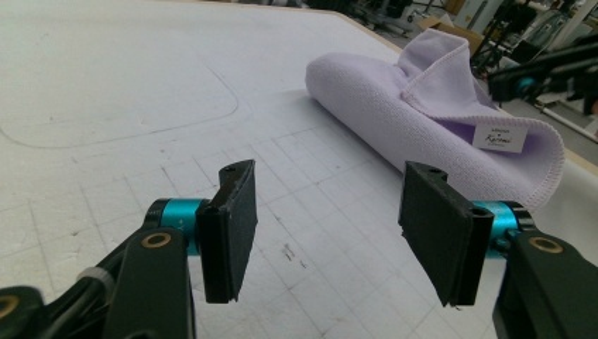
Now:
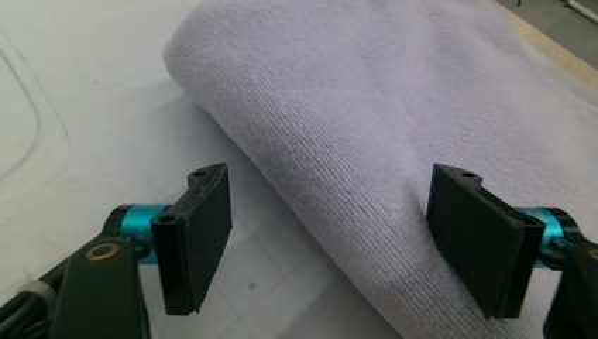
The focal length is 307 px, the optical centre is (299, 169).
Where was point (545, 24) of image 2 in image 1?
hidden
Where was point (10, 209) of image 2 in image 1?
[235, 125]
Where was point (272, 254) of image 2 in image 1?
[345, 160]
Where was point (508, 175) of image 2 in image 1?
[463, 146]
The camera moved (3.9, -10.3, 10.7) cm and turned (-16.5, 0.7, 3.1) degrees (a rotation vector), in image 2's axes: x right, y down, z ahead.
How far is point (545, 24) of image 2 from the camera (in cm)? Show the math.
In image 1: hidden, so can't triangulate
Depth ≈ 197.8 cm
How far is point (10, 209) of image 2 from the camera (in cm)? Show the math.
In image 1: (235, 125)
Lens distortion: small
With the camera's turn undone = (235, 125) rotated by (16.5, -0.7, -3.1) degrees = (220, 32)
Disparity in x = 220 - 10 = 210 px
Pixels from centre = 220 - 299 = -79 px
Depth = (focal length · move right - pixels from centre · move ahead) / disparity = (307 · 3.9 - (-79) · 10.7) / 210 = (1197.3 - (-845.3)) / 210 = 2042.6 / 210 = 9.7 cm
